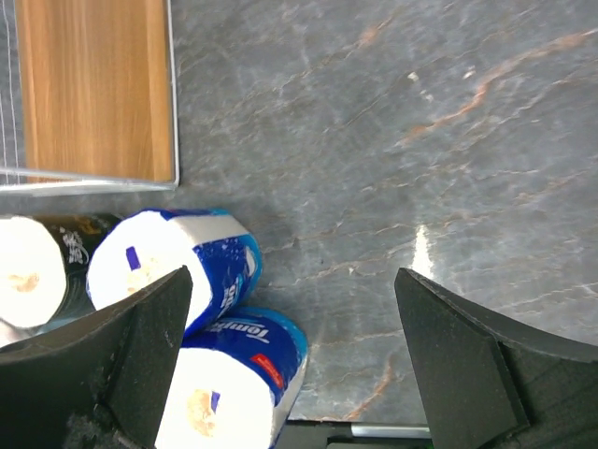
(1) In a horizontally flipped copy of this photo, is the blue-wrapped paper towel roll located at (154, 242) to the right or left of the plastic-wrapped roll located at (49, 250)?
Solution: left
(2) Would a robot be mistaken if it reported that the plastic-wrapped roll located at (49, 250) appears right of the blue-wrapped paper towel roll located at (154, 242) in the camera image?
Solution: yes
